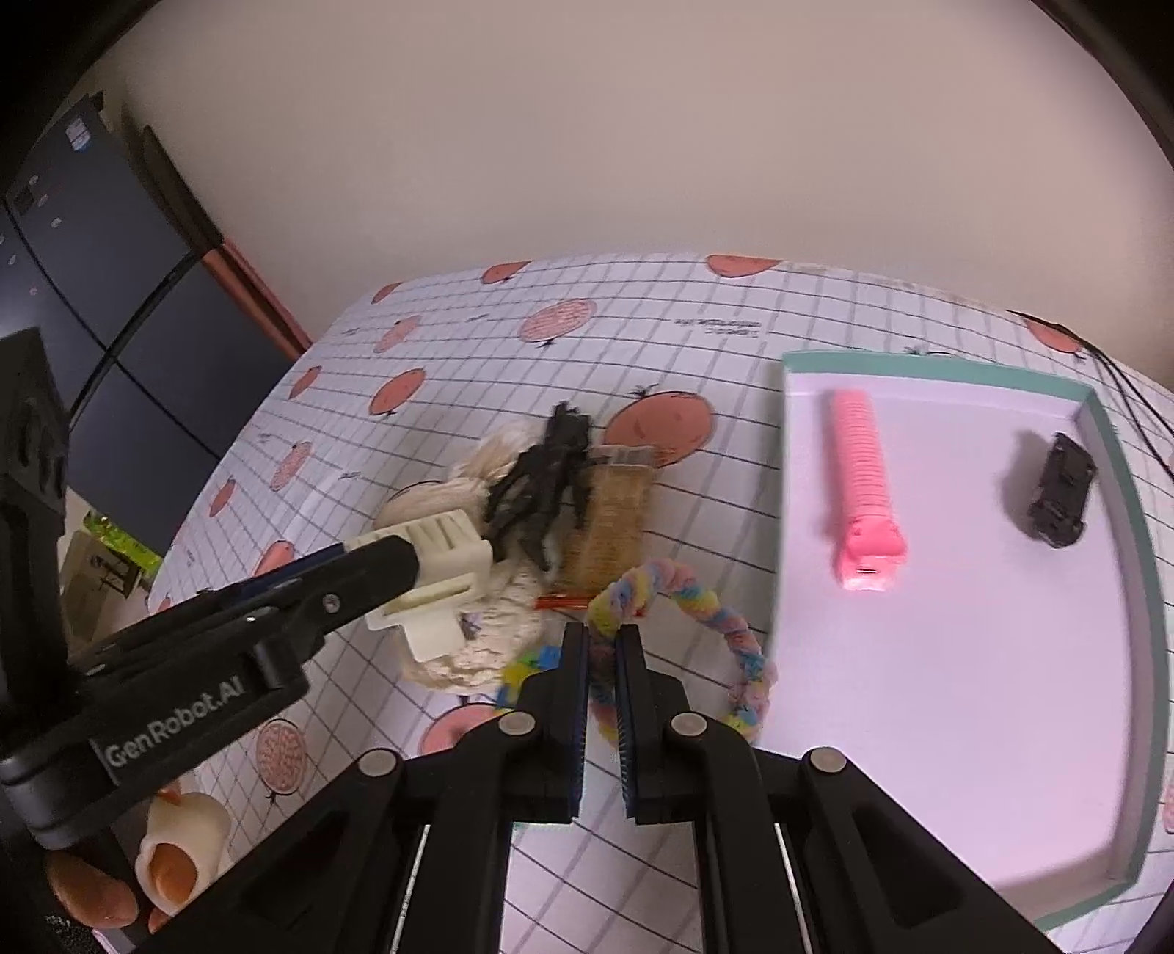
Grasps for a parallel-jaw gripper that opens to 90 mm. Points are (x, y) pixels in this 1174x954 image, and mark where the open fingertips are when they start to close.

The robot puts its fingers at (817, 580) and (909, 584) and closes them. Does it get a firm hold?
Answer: No

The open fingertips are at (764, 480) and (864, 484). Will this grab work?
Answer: No

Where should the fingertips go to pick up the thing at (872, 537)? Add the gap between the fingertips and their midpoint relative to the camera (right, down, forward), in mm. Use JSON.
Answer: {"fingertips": [[816, 486], [899, 489]], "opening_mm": 46, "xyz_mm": [133, -16, 200]}

